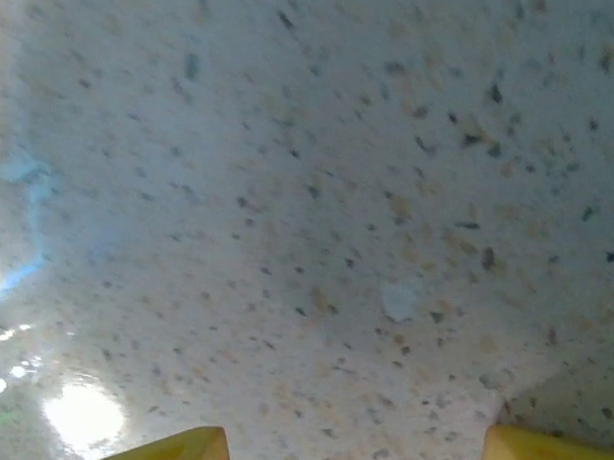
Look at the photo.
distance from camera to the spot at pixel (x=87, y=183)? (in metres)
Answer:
The z-distance from the camera to the spot at pixel (x=87, y=183) is 0.149 m.
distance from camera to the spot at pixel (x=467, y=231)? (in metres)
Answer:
The z-distance from the camera to the spot at pixel (x=467, y=231) is 0.081 m.
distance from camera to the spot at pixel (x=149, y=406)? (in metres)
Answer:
The z-distance from the camera to the spot at pixel (x=149, y=406) is 0.164 m.
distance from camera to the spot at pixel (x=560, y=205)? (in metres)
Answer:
The z-distance from the camera to the spot at pixel (x=560, y=205) is 0.071 m.
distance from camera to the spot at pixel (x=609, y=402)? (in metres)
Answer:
The z-distance from the camera to the spot at pixel (x=609, y=402) is 0.073 m.
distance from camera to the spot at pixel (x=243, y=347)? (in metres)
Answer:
The z-distance from the camera to the spot at pixel (x=243, y=347) is 0.126 m.
